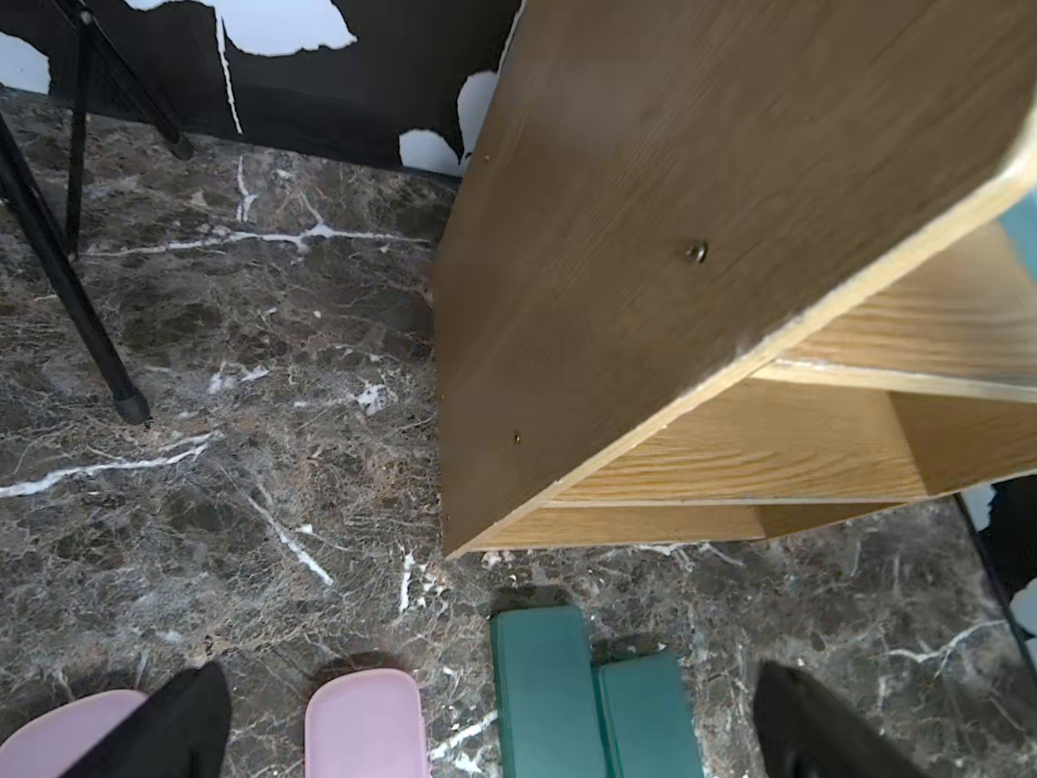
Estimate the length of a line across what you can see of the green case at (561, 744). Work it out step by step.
Real size ≈ 7.3 cm
Opposite edges: (501, 749), (602, 741)
Size in pixels = √((602 - 501)² + (749 - 741)²) = 101 px
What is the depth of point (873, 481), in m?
0.360
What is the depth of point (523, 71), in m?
0.307
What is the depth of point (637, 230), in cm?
19.0
